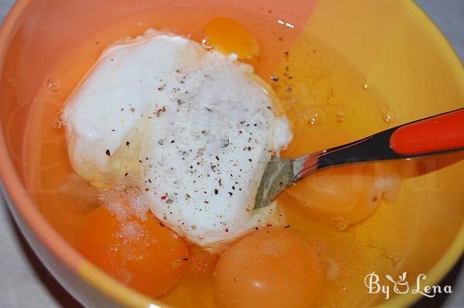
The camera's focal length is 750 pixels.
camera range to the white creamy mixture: 26.9 centimeters
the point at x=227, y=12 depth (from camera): 32.5 centimeters
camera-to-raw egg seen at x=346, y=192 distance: 27.6 centimeters
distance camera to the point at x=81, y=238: 25.3 centimeters
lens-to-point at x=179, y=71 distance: 28.4 centimeters
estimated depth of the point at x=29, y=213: 22.1 centimeters
